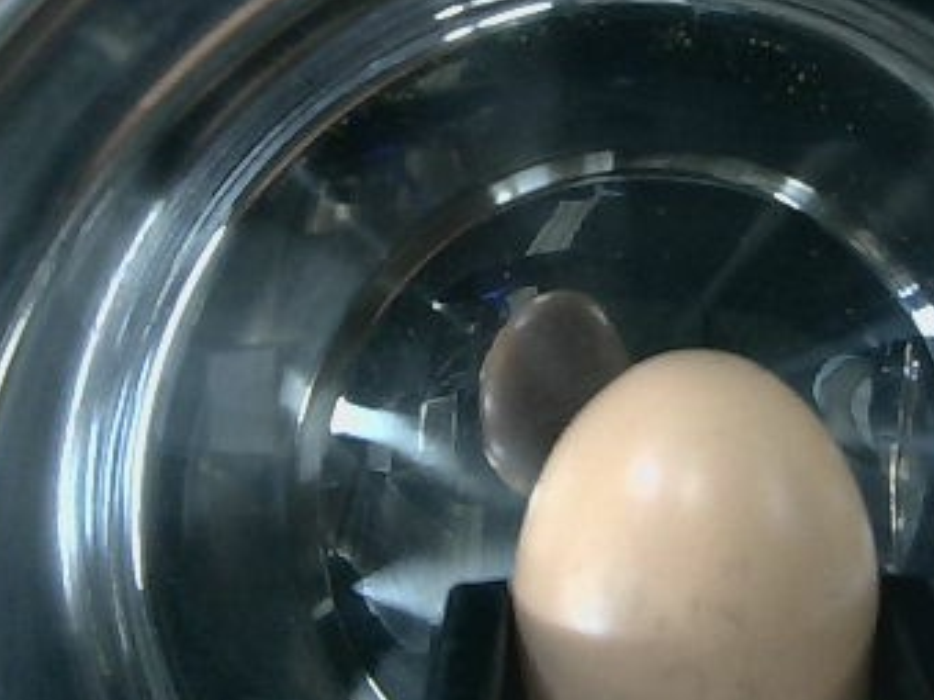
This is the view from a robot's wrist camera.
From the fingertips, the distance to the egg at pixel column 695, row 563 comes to 29mm.
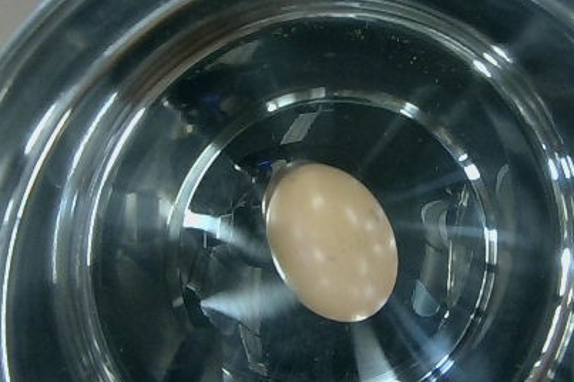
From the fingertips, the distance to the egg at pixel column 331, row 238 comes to 73mm.
